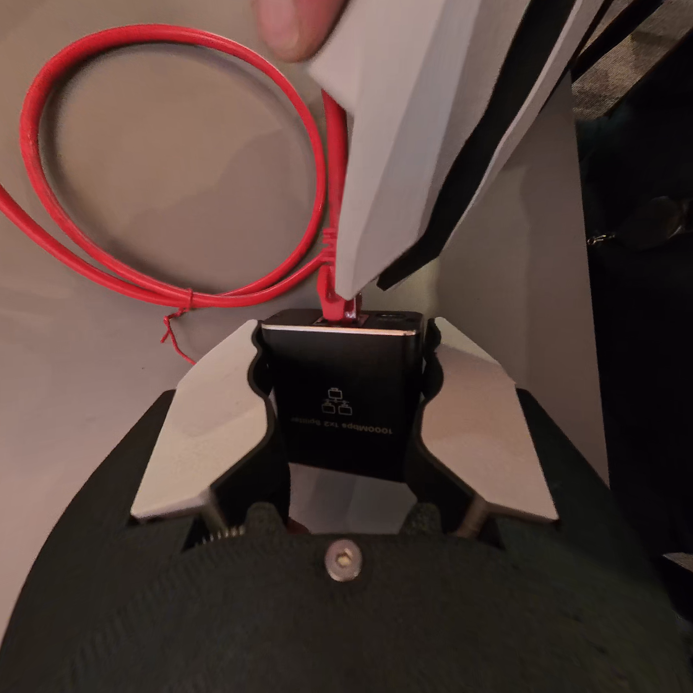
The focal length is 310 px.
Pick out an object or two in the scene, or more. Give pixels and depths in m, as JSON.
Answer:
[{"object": "black switch", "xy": [346, 396], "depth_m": 0.102}]

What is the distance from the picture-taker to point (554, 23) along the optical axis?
7.0 cm

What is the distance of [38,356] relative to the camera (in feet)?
0.475

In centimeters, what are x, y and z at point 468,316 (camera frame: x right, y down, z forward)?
(7.8, -1.9, 19.8)

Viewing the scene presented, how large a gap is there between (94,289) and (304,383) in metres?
0.125

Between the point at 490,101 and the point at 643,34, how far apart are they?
200.4 centimetres

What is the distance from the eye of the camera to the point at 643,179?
202mm

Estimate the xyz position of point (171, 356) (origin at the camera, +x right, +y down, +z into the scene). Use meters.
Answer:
(-0.090, 0.006, 0.158)

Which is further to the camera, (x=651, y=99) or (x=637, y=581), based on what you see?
(x=651, y=99)

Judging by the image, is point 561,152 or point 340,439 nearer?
point 340,439

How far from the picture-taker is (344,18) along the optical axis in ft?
0.199

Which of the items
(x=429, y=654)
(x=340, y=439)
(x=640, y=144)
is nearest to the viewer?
(x=429, y=654)

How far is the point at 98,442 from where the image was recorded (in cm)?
14.9

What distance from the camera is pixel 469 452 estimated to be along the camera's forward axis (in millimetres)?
70

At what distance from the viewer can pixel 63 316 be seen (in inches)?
5.82

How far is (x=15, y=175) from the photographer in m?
0.146

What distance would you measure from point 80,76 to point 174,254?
9.8 cm

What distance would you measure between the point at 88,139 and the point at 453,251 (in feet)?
0.678
